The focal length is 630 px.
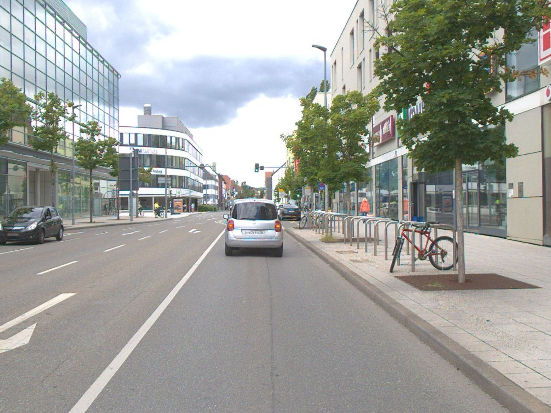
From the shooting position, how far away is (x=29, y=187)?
45.5 meters

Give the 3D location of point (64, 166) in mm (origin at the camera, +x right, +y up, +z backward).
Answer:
(-16635, 2993, -48991)

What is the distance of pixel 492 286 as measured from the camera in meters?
10.9

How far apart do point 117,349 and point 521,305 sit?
5489 millimetres

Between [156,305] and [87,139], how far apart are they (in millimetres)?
41616

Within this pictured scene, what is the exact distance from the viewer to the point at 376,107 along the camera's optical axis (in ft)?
70.3

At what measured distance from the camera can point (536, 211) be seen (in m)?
18.7

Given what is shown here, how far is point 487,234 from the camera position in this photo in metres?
22.8

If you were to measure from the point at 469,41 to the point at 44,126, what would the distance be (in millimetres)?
33455

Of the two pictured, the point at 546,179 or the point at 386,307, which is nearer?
the point at 386,307

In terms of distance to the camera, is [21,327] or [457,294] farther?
[457,294]

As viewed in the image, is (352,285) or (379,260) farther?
(379,260)

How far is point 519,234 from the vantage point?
20.0 meters

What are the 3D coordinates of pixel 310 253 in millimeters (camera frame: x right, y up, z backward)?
(1089, -1390, -19512)

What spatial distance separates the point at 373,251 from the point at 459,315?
9760 mm

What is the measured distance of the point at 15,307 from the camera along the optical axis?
922cm

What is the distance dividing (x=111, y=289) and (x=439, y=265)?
6.57 meters

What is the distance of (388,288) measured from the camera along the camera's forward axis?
1070 cm

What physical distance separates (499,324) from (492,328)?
284 mm

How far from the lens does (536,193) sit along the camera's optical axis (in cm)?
1867

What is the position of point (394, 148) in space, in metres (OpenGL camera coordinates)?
(7.02, 3.30, -37.36)

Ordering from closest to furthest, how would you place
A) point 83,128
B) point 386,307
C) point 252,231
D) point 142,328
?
1. point 142,328
2. point 386,307
3. point 252,231
4. point 83,128

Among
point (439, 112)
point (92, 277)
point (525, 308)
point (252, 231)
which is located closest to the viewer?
point (525, 308)
